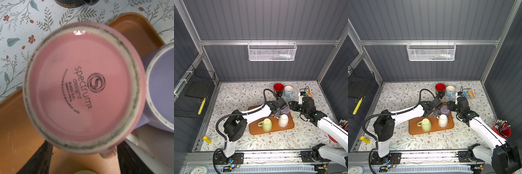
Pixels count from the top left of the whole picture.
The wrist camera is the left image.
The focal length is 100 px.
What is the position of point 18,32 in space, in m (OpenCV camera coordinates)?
(-0.148, -0.110, 0.207)

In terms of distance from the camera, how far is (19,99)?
0.634ft

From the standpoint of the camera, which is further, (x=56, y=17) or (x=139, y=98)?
(x=56, y=17)

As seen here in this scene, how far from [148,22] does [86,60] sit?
161mm

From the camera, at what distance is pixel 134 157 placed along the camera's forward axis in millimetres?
69

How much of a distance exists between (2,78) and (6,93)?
3.2cm

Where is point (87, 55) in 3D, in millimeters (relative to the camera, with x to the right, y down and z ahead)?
(0, -19, 65)

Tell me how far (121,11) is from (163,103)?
0.173 metres

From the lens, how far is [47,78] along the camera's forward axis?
68mm

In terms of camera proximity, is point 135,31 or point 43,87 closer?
point 43,87

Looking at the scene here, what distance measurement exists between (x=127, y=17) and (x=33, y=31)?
18.6cm

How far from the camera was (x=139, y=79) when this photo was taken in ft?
0.192

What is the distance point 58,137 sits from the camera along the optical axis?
0.204 ft

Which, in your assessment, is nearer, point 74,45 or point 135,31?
point 74,45

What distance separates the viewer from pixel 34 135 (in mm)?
185

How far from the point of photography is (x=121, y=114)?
0.194ft

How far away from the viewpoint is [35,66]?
0.066 m
